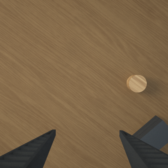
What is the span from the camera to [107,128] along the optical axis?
1.109ft

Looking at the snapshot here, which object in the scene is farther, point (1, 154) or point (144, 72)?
point (1, 154)

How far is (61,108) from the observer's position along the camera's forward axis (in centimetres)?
33.9

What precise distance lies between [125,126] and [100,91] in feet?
0.307

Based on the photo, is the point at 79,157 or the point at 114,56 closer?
the point at 114,56

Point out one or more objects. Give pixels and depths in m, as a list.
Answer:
- block (154, 133): 0.300 m
- cylinder (136, 83): 0.307 m

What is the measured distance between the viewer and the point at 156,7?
0.313 meters

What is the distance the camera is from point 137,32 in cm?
31.9

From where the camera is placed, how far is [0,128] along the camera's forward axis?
0.350 metres

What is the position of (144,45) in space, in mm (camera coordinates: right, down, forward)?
(125, -79, 320)

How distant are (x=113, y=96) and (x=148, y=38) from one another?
141mm

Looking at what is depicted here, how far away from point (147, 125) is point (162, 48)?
0.162 meters

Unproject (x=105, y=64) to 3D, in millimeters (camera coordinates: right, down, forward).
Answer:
(46, -42, 327)

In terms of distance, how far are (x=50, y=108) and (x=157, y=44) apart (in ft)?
0.865

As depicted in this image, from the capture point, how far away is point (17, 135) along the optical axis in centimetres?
34.9

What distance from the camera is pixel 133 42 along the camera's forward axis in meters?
0.321

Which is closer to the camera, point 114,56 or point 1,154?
point 114,56

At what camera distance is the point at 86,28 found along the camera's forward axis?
1.059 ft
